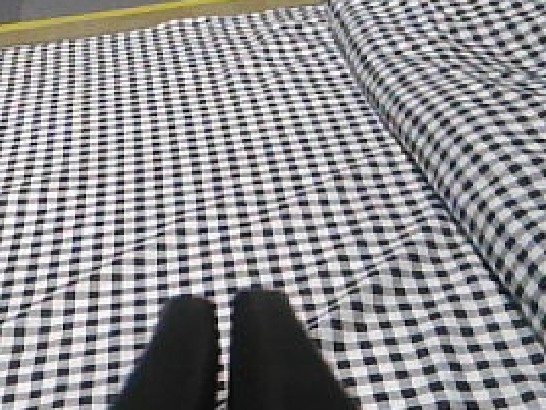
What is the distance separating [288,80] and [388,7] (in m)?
0.166

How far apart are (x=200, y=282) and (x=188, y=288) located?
1.3 cm

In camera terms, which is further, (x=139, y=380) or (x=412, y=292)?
(x=412, y=292)

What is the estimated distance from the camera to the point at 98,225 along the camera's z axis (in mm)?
1016

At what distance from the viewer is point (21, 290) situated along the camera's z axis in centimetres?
92.9

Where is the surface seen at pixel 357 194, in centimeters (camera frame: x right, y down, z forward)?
(8.4, -1.0, 101.7)

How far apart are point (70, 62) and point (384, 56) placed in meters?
0.483

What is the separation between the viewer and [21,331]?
0.876 m

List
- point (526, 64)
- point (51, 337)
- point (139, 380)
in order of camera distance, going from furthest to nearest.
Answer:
point (526, 64) → point (51, 337) → point (139, 380)

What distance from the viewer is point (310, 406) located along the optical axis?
0.301ft

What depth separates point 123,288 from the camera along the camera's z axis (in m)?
0.918

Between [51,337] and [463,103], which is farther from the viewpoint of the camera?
[463,103]

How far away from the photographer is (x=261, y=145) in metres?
1.133

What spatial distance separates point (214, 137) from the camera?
1160 millimetres

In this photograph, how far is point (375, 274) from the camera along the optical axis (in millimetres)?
899

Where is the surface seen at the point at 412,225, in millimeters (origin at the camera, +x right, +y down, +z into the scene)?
(130, 19, 958)

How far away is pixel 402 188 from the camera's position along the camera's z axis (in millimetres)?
1019

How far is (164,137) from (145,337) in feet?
1.220

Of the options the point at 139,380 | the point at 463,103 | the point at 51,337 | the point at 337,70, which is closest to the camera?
the point at 139,380

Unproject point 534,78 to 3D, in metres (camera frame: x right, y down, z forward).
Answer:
(0.276, -0.134, 1.076)

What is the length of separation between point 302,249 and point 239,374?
2.768ft

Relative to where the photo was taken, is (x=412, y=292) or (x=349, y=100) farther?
(x=349, y=100)

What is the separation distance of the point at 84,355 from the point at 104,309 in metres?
0.062
